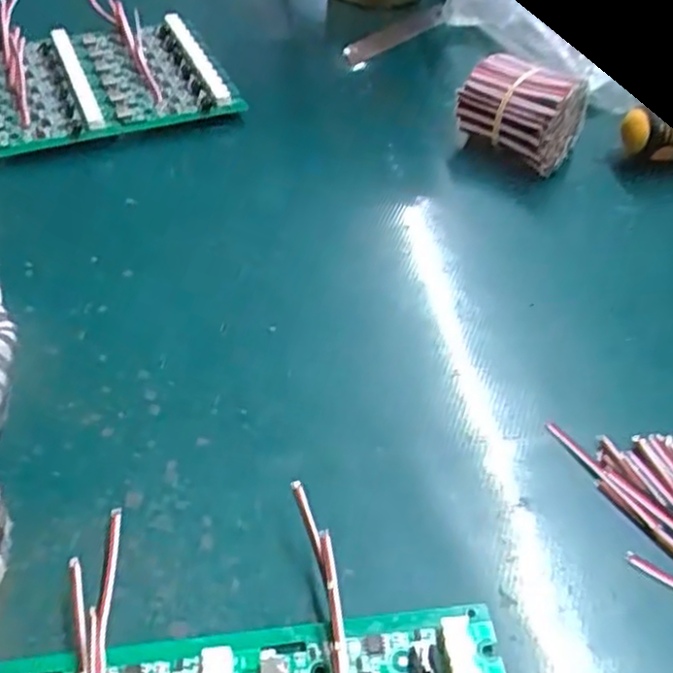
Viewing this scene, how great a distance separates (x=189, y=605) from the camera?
209 millimetres

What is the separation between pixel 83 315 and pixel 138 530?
0.308 feet

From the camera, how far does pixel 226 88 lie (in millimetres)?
362

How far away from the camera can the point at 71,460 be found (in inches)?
9.44

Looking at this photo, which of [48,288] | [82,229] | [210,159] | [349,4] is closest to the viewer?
[48,288]

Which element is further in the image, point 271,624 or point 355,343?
point 355,343

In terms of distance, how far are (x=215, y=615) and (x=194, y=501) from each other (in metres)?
0.037

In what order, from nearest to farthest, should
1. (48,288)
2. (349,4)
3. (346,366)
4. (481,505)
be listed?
1. (481,505)
2. (346,366)
3. (48,288)
4. (349,4)

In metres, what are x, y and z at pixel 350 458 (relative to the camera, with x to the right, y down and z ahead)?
(0.004, 0.040, 0.239)

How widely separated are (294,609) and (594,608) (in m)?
0.085

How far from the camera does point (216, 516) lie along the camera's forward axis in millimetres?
227

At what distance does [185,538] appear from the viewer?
0.223m

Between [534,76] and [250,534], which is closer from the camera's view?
[250,534]

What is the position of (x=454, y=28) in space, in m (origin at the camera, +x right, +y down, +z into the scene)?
(0.068, -0.178, 0.427)

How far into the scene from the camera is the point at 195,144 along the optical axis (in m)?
0.360

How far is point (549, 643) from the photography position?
0.670 feet

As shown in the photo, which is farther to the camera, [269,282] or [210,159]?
[210,159]

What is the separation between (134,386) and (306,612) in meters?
0.101

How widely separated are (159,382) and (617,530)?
0.158 m

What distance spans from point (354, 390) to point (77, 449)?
0.307 feet

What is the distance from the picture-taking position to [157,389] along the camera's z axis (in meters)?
0.259

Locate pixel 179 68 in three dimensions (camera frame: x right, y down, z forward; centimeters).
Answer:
(-8.2, -13.9, 38.4)

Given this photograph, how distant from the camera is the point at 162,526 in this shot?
0.738 feet
